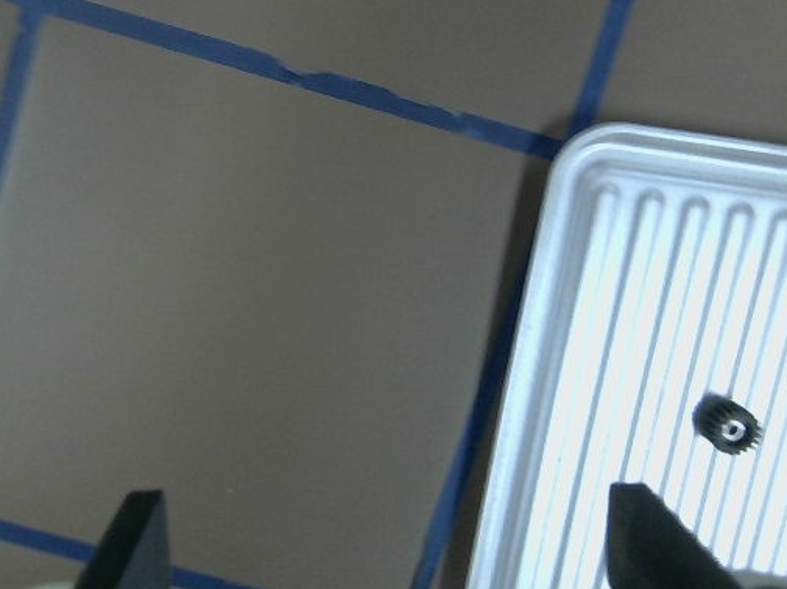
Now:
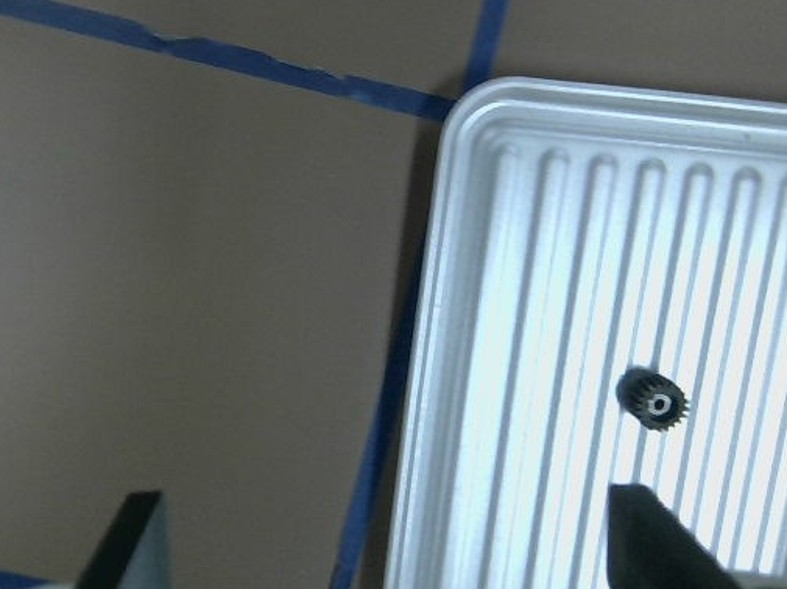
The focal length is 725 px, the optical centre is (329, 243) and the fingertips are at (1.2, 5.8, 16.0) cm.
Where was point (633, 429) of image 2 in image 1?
[706, 452]
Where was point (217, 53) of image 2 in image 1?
[343, 88]
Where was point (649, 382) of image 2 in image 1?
[724, 409]
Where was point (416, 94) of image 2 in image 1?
[525, 133]
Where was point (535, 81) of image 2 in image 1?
[638, 128]
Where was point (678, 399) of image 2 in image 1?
[751, 426]
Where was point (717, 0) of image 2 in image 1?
out of view
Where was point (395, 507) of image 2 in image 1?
[480, 511]
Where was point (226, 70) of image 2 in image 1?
[351, 103]
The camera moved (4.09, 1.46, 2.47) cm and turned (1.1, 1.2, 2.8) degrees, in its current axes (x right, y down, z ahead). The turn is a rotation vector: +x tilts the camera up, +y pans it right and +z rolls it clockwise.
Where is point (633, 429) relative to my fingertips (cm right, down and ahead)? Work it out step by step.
Same point in image 1: (706, 452)
Lens distortion: small
With the camera's turn undone = (706, 452) rotated by (-1.1, -1.2, -2.8) degrees = (699, 447)
Shift in x = 699 - 633 = 66 px
Pixels from centre = 699 - 329 = 370 px
Depth = (focal length * move right - pixels from centre * move ahead) / shift = (725 * 4.09 - 370 * 2.47) / 66 = (2965.25 - 913.9) / 66 = 2051.35 / 66 = 31.1 cm
Right of the camera = (x - centre x) * depth / focal length = (633 - 329) * 31.1 / 725 = 13.0 cm
Down from the camera = (y - centre y) * depth / focal length = (429 - 243) * 31.1 / 725 = 8.0 cm
From the fingertips = (right, down, depth) - fingertips = (13.0, 8.0, 31.1) - (1.2, 5.8, 16.0) = (11.8, 2.2, 15.1) cm
Between the fingers? no
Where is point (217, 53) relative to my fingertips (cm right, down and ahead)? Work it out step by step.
Same point in image 1: (343, 88)
Lens distortion: small
With the camera's turn undone = (343, 88) rotated by (-1.1, -1.2, -2.8) degrees = (321, 102)
Shift in x = 321 - 217 = 104 px
Pixels from centre = 321 - 329 = -8 px
Depth = (focal length * move right - pixels from centre * move ahead) / shift = (725 * 4.09 - (-8) * 2.47) / 104 = (2965.25 - (-19.76)) / 104 = 2985.01 / 104 = 28.7 cm
Right of the camera = (x - centre x) * depth / focal length = (217 - 329) * 28.7 / 725 = -4.4 cm
Down from the camera = (y - centre y) * depth / focal length = (53 - 243) * 28.7 / 725 = -7.5 cm
From the fingertips = (right, down, depth) - fingertips = (-4.4, -7.5, 28.7) - (1.2, 5.8, 16.0) = (-5.6, -13.3, 12.7) cm
Between the fingers? no
